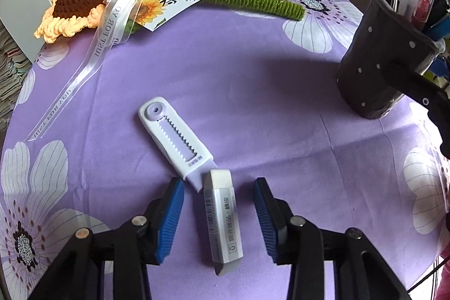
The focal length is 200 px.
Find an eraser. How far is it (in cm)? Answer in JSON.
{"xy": [222, 221], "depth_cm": 10.1}
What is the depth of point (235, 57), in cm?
17.7
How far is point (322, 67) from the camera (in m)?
0.171
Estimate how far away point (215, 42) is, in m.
0.188
